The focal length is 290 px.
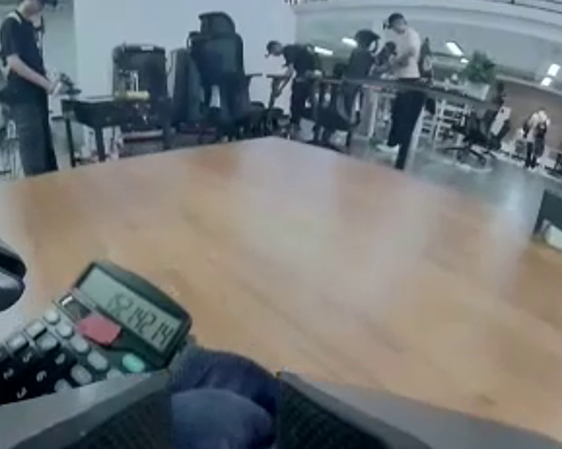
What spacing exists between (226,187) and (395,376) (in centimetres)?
42.9

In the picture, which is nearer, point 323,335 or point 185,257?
point 323,335

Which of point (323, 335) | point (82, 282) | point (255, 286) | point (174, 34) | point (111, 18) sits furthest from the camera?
point (174, 34)

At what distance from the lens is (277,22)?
178.18 inches

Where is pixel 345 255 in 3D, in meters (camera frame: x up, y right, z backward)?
(-0.039, 0.082, -0.376)

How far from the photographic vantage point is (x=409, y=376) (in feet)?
0.718

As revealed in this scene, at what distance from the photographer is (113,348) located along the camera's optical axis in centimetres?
16.4

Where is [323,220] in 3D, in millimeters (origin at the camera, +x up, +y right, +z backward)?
(6, 67, -462)

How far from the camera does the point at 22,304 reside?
0.677 feet

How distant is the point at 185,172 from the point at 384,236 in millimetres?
423

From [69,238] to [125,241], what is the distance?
8.2 centimetres

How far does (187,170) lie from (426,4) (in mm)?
6153

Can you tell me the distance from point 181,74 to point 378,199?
11.156 ft

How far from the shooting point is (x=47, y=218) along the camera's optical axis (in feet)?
1.162

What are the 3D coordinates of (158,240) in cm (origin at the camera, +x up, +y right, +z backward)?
(-1.9, -15.4, -34.8)

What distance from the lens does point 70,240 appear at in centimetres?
31.7

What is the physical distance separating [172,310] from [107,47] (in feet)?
11.096

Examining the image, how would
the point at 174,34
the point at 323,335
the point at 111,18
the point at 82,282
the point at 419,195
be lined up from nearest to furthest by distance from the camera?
1. the point at 82,282
2. the point at 323,335
3. the point at 419,195
4. the point at 111,18
5. the point at 174,34

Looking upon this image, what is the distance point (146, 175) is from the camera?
22.35 inches

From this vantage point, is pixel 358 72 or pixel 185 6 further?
pixel 185 6

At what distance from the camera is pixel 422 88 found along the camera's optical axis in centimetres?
127.6

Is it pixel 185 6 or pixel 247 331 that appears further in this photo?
pixel 185 6

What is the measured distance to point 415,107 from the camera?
4.673ft
